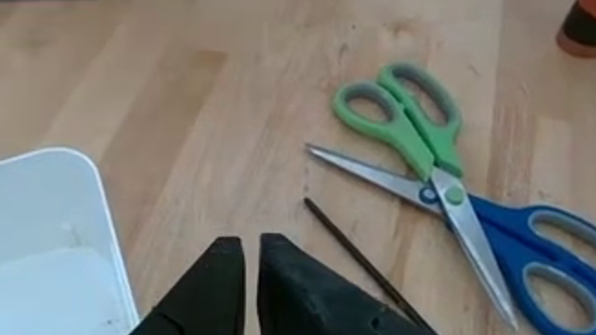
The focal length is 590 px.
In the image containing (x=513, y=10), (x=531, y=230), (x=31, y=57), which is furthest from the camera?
(x=513, y=10)

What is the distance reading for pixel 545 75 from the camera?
1.468 feet

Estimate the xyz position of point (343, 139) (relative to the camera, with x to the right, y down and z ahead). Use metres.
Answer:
(0.028, -0.019, 0.398)

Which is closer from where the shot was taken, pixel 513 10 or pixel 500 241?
pixel 500 241

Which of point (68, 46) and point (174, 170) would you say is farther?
point (68, 46)

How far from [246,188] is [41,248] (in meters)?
0.128

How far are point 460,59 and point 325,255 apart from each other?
0.642ft

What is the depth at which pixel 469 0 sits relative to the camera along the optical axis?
0.494m

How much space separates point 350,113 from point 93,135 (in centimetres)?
17.2

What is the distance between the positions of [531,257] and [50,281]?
0.867ft

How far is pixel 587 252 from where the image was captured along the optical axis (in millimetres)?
362

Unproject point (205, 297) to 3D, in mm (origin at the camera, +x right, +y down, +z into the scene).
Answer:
(-13, 17, 78)

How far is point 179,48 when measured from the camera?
0.440 m

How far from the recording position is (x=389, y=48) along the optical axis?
454 millimetres

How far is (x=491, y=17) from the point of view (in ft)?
1.589

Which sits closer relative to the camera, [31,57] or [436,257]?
[436,257]

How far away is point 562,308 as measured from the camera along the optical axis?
339mm

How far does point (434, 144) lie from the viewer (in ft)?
1.276

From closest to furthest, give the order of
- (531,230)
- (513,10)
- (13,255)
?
(13,255)
(531,230)
(513,10)

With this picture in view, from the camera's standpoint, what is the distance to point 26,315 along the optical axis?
11.80 inches

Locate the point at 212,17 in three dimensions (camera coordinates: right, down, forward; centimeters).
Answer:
(-6.9, -11.9, 46.3)

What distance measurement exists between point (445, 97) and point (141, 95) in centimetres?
20.8

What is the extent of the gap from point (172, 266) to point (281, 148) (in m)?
0.108
